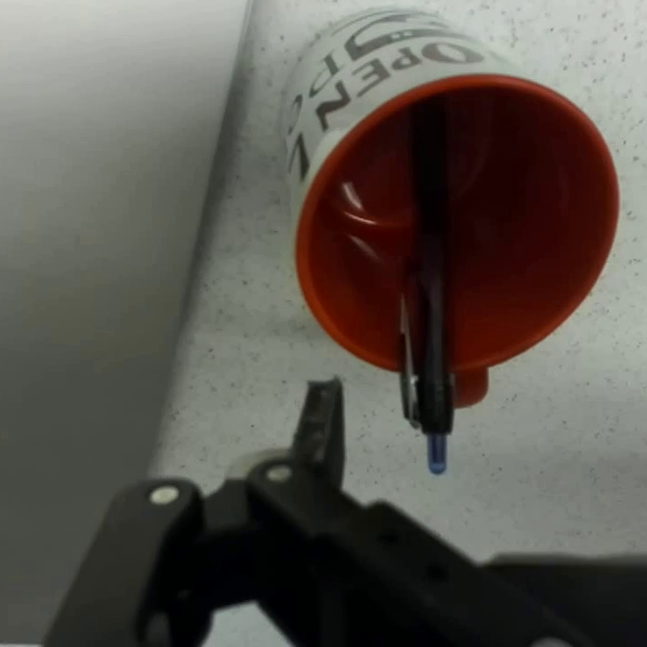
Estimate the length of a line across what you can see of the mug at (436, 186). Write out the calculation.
Real span: about 8.0 cm
Edges: (335, 338), (516, 67)
Span in the image = sqrt((516 - 335)^2 + (338 - 67)^2) = 326 px
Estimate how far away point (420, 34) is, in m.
0.183
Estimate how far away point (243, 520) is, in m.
0.112
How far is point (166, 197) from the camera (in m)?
0.231
